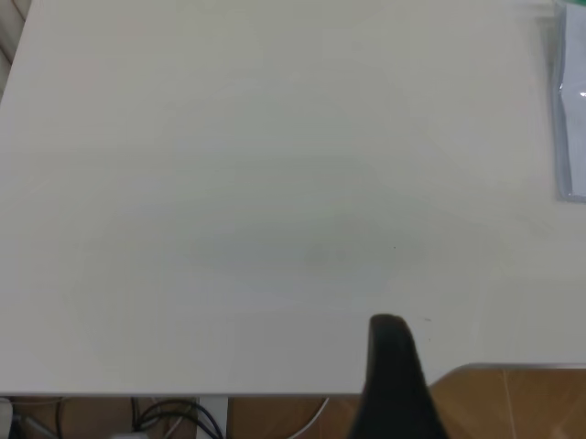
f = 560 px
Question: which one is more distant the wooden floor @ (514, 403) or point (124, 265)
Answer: Probably the wooden floor @ (514, 403).

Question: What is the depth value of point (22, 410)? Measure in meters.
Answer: Looks like 1.225 m.

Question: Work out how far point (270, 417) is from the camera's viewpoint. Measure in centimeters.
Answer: I'd estimate 121.6 cm.

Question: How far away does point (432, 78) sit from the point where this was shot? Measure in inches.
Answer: That's 22.8 in.

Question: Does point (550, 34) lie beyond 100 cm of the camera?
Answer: no

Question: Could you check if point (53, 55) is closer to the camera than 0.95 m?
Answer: yes

